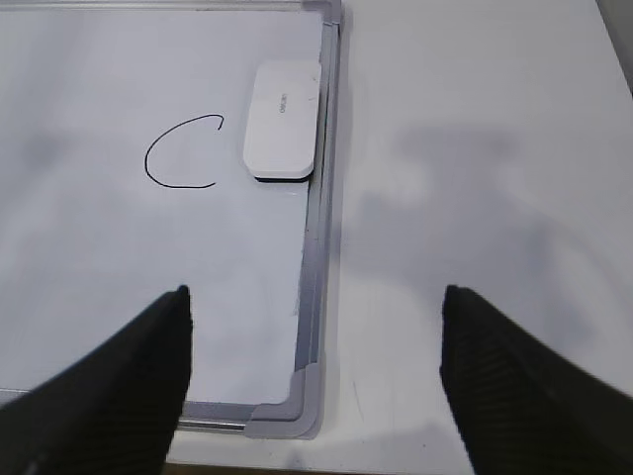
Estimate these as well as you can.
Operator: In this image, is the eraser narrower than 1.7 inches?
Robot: No
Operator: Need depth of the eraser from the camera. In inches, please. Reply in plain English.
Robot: 16.5 inches.
